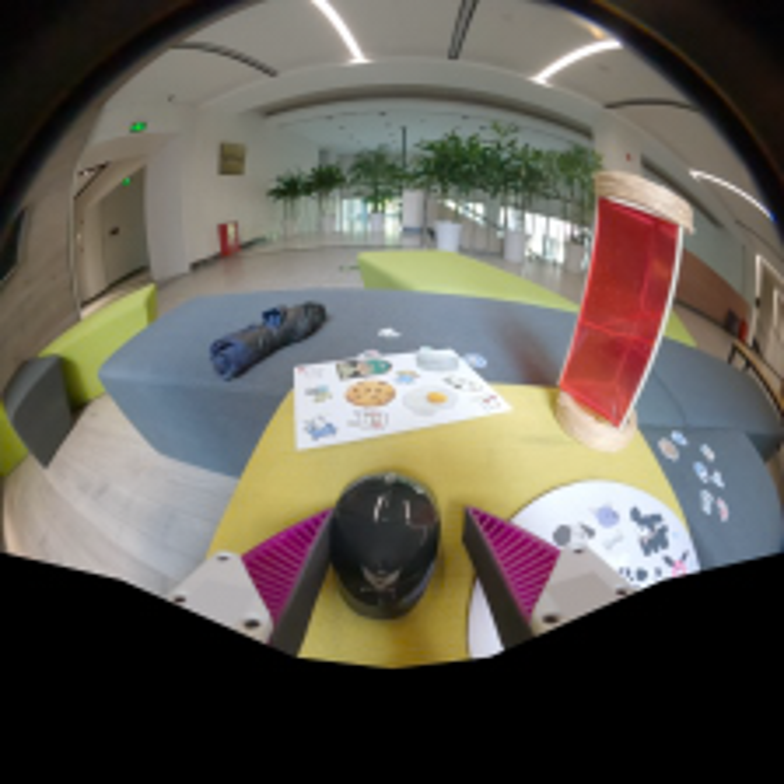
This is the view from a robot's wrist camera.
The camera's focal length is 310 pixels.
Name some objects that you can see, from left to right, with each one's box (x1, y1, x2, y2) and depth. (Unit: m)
dark blue folded umbrella: [210, 301, 326, 382]; 0.420 m
red fire extinguisher box: [217, 220, 238, 256]; 3.881 m
green potted plant: [266, 172, 308, 238]; 4.718 m
white sticker sheet: [294, 346, 511, 452]; 0.315 m
green potted plant: [304, 164, 346, 231]; 4.663 m
green potted plant: [346, 147, 402, 231]; 4.587 m
green bench: [357, 252, 696, 346]; 1.034 m
green potted plant: [416, 130, 483, 252]; 2.743 m
green potted plant: [476, 122, 518, 248]; 2.880 m
green potted plant: [504, 144, 532, 262]; 2.673 m
red translucent lamp: [556, 172, 693, 452]; 0.203 m
green potted plant: [556, 144, 602, 273]; 2.523 m

